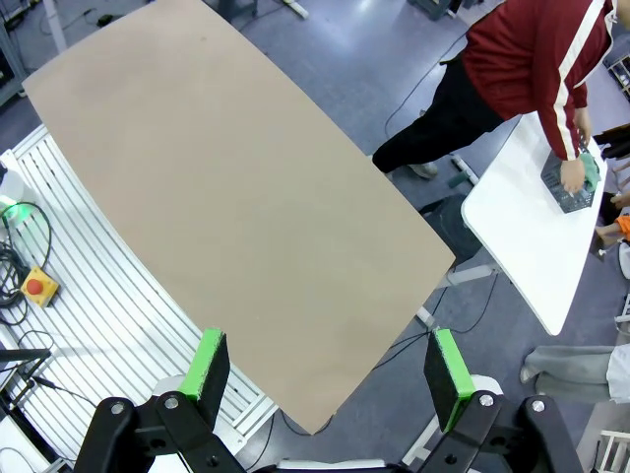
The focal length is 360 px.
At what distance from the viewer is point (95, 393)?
0.706 m

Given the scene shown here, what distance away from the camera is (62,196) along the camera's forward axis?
78.5cm

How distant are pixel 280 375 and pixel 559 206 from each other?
3.977 ft

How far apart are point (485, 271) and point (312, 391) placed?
0.838m

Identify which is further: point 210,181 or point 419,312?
point 419,312

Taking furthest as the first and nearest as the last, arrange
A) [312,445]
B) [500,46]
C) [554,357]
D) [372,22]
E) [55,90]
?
[372,22] > [554,357] > [312,445] > [500,46] > [55,90]

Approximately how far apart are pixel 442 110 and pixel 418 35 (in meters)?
1.776

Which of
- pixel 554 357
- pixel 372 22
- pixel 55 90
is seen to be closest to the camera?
pixel 55 90

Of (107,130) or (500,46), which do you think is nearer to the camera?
(107,130)

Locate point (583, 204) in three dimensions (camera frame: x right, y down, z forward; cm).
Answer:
(102.1, -15.3, 109.4)

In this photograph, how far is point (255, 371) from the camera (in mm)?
714

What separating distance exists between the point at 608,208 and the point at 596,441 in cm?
226.6

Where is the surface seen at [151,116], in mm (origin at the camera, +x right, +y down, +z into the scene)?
(-405, -312, 771)

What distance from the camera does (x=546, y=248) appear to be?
43.10 inches

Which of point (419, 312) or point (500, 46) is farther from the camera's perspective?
point (419, 312)

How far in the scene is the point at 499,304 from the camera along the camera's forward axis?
2058mm

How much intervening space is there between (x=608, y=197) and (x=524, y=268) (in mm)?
2906

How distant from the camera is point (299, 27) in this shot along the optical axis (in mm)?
2125

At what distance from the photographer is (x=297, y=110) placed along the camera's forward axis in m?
0.896

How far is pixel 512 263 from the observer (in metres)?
1.021

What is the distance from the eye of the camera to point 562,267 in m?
1.105

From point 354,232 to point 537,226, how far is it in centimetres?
73.7

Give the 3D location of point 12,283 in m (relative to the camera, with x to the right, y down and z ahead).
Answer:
(-0.802, 0.102, 0.689)
